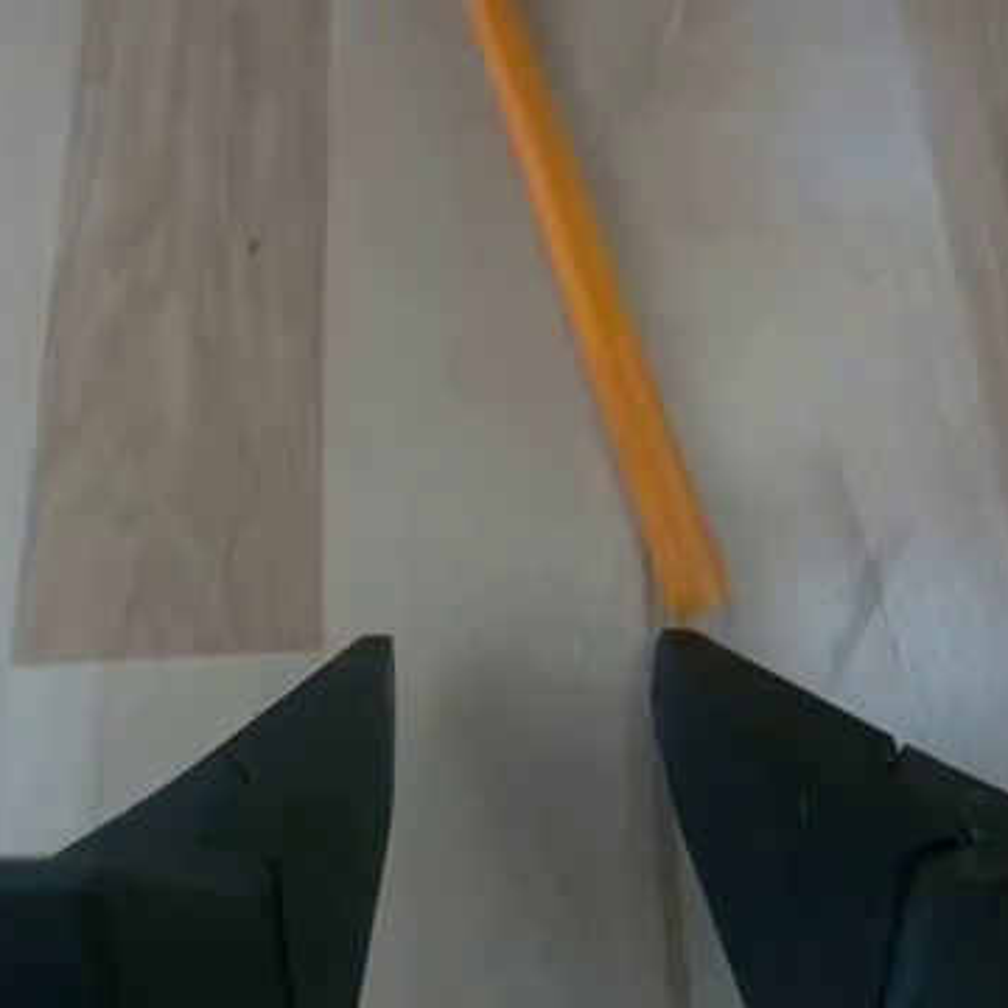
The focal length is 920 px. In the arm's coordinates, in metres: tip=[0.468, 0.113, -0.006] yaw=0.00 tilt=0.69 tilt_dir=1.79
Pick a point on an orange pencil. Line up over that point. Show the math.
Orange pencil: at (659, 488)
Spot straight below the gripper: (539, 680)
Error right in the image ~ 0.017 m
Error up in the image ~ 0.024 m
Image right, in the arm's axes = (cos(yaw), sin(yaw)) = (cos(0.00), sin(0.00)) = (1.000, 0.000)
Image up, in the arm's axes = (-sin(yaw), cos(yaw)) = (0.000, 1.000)
Move = error right * image right + error up * image up = 0.017 * (1.000, 0.000) + 0.024 * (0.000, 1.000) = (0.017, 0.024) m
Target = tip + move = (0.468, 0.113) + (0.017, 0.024) = (0.485, 0.137) m
Length of the move = sqrt(0.017**2 + 0.024**2) = 0.029 m
Already lined up (within 0.02 m)? 0.029 >= 0.02, so no
